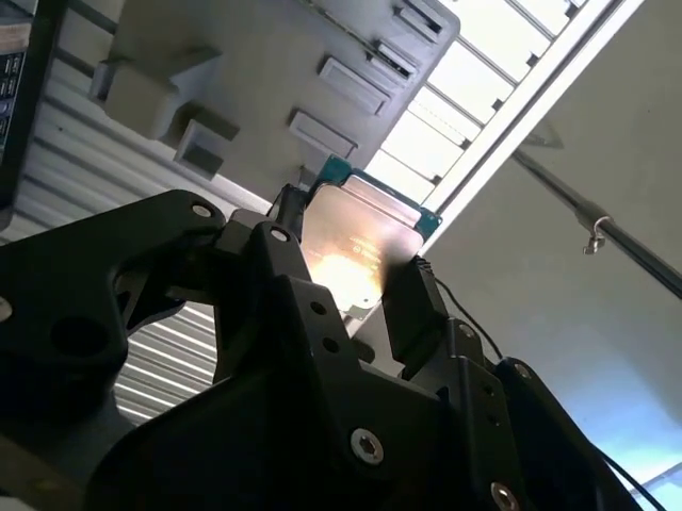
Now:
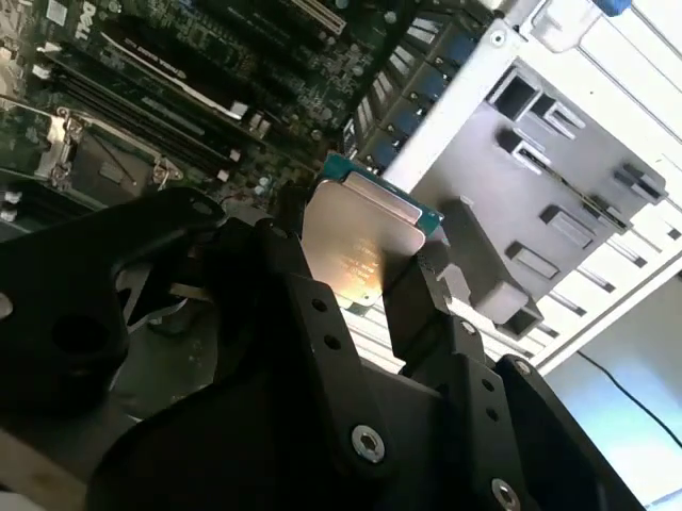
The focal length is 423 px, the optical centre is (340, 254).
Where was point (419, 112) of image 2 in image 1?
out of view
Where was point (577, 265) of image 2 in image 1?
[380, 141]
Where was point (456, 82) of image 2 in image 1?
out of view
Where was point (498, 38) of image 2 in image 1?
out of view
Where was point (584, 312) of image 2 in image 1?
hidden
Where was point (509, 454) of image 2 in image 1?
on the gripper
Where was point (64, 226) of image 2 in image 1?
on the gripper
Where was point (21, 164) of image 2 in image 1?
out of view
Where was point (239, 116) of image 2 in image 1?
out of view
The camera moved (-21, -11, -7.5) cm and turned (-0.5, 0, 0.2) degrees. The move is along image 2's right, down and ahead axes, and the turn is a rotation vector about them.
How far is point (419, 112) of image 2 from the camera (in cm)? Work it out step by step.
Same point in image 1: out of view, so can't triangulate
Depth by eye ≈ 21.4 cm
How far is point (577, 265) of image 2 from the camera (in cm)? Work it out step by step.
Same point in image 1: (380, 141)
Lens distortion: small
Corrected for the turn = (380, 141) rotated by (0.5, 0, -0.2) degrees = (380, 137)
Disparity in x = 380 − 577 = -197 px
Pixels from centre = 380 − 340 = 40 px
Depth = (focal length × move right − pixels from centre × move ahead) / disparity = (423 × (-21) − 40 × (-7.5)) / (-197) = (-8883 − (-300)) / (-197) = -8583 / (-197) = 43.6 cm
